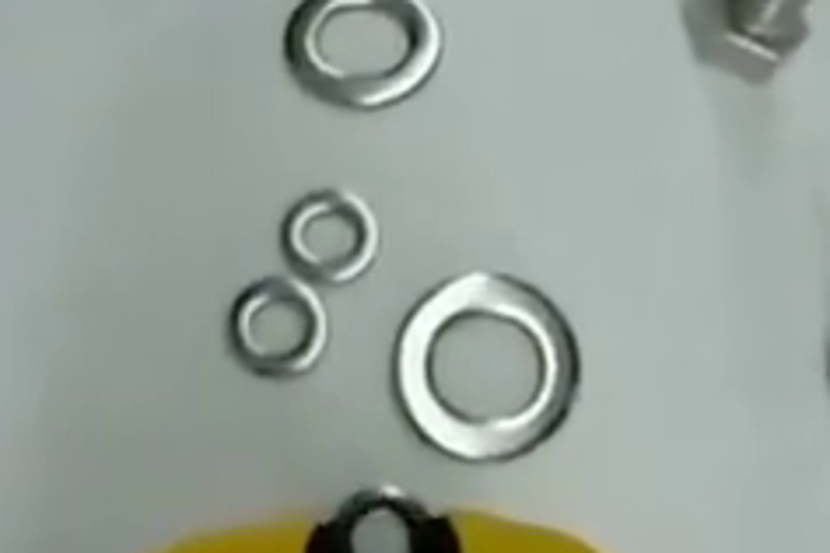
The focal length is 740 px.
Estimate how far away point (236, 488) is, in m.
0.13
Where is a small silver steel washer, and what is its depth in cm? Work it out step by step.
Pixel: (330, 204)
Endpoints: (281, 238), (376, 238)
Size in pixels = 376 − 281 = 95 px
True size ≈ 1.9 cm
Distance from the camera = focal length × true size ÷ size in pixels = 740 × 1.9 ÷ 95 = 14.8 cm
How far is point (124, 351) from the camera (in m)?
0.14
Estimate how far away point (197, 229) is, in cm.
15.0
